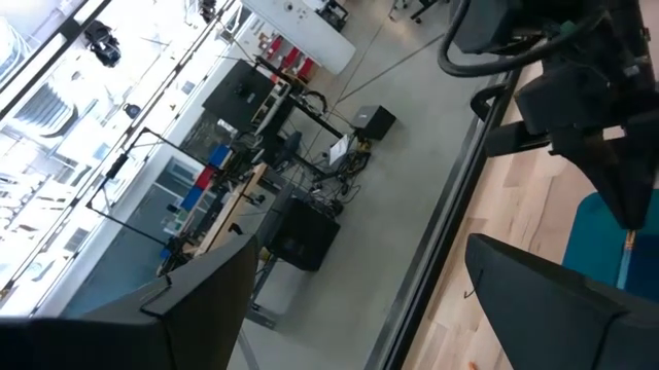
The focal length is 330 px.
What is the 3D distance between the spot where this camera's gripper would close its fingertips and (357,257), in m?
2.483

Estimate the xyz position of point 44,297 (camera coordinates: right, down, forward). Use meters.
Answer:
(-3.371, 1.284, 3.870)

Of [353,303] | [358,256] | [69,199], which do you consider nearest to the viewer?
[353,303]

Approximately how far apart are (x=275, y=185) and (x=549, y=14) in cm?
315.8

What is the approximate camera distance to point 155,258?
4.206 metres

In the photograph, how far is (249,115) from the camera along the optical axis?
323.4cm

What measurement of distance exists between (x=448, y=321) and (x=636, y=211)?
28.2 cm

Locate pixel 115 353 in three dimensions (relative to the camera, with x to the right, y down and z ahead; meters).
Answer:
(-0.031, 0.024, 0.047)

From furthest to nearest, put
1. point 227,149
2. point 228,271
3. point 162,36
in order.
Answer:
point 162,36 > point 227,149 > point 228,271

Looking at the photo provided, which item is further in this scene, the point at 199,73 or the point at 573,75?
the point at 199,73

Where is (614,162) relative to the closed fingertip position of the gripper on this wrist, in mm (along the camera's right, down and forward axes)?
(201, -38, 138)

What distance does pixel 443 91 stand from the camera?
2.899m

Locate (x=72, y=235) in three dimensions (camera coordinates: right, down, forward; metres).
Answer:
(-3.112, 0.573, 3.953)

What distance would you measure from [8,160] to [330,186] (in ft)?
11.602

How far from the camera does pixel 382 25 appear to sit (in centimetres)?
526.9

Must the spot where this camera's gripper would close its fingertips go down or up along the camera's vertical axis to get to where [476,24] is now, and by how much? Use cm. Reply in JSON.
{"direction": "up", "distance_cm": 13.6}

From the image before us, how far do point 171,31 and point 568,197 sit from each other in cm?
502.1

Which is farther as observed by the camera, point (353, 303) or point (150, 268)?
point (150, 268)

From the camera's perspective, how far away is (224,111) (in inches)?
123.33

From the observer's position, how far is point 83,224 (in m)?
3.994

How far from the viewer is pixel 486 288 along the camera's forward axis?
9.4cm

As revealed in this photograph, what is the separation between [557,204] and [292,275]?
120.94 inches

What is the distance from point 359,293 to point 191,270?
2301mm

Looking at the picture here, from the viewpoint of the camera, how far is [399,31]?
4871 millimetres

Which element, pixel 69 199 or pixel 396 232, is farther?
pixel 69 199

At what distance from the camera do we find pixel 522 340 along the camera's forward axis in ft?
0.263

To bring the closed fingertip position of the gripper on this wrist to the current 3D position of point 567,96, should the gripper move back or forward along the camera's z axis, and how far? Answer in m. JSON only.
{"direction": "forward", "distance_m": 0.105}
